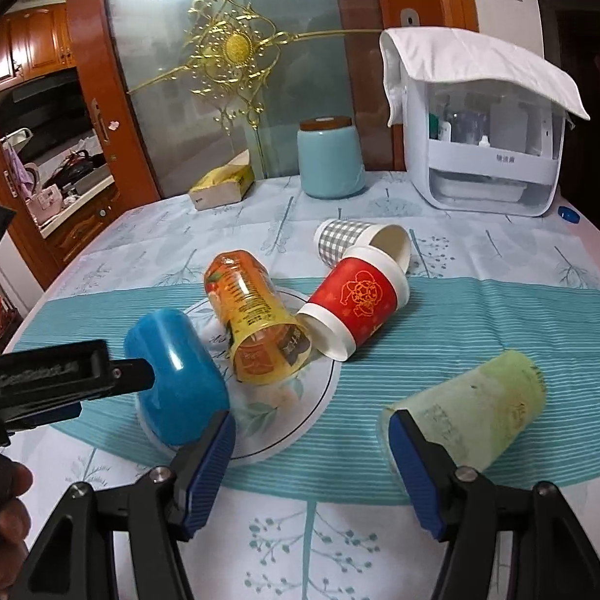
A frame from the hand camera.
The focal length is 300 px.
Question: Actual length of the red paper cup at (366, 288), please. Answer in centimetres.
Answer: 9.0 centimetres

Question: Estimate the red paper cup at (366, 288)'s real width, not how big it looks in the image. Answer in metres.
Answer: 0.057 metres

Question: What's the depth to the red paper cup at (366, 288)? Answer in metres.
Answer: 0.220 metres

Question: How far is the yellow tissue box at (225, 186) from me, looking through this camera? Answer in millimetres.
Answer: 493 millimetres

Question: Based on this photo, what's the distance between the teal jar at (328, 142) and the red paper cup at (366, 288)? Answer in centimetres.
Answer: 31.3 centimetres

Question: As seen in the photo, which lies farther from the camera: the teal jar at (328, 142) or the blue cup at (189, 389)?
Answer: the teal jar

